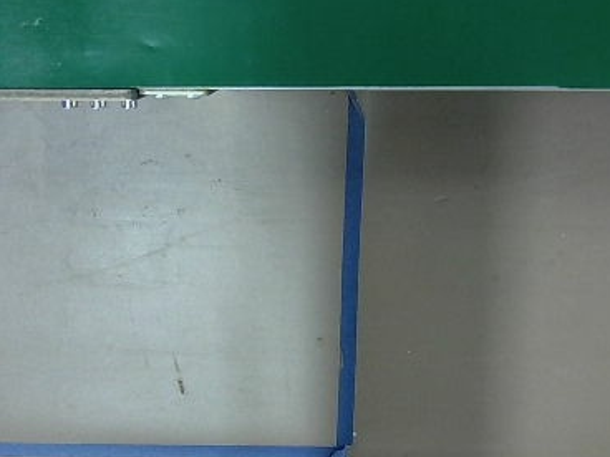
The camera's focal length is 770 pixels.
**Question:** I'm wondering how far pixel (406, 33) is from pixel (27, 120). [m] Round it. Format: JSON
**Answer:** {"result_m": 0.22}

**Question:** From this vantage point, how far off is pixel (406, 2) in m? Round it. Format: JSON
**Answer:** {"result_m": 0.35}

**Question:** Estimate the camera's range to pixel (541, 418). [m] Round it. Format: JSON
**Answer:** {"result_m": 0.48}

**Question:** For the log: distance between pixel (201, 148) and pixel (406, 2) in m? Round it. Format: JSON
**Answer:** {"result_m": 0.15}

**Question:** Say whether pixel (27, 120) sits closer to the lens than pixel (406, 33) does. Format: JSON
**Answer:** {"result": false}

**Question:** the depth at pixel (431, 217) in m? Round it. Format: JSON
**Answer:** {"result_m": 0.45}

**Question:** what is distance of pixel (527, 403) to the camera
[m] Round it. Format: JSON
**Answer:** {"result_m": 0.48}

